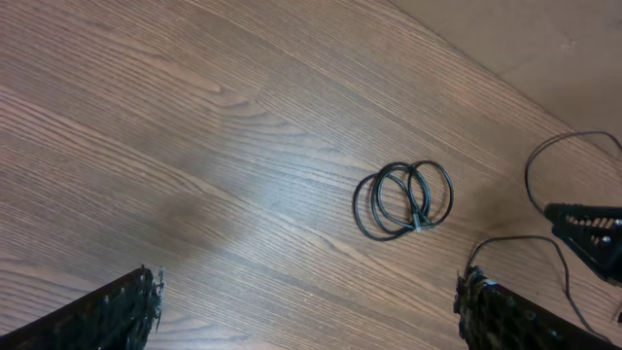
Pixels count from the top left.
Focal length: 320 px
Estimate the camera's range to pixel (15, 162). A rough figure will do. roughly 35 centimetres
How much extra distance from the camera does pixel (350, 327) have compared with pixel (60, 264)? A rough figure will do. roughly 9 centimetres
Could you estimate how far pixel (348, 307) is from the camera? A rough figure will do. roughly 46 centimetres
